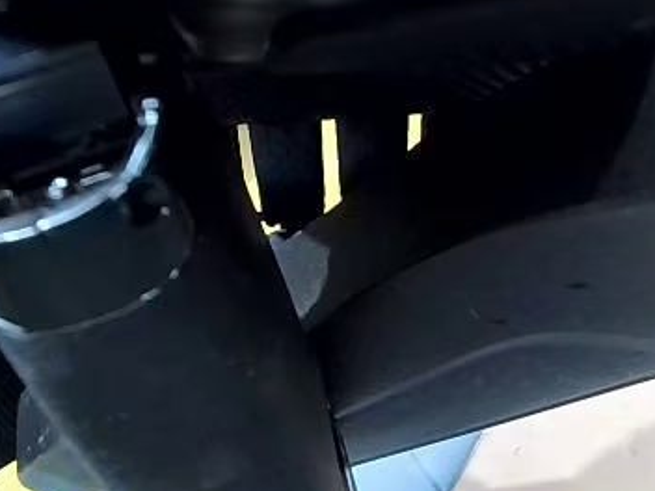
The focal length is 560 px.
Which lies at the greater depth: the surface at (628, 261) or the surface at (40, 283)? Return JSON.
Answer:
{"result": "surface at (628, 261)"}
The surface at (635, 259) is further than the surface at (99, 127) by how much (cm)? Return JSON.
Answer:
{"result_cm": 3.1}
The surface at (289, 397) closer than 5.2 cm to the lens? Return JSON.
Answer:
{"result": false}
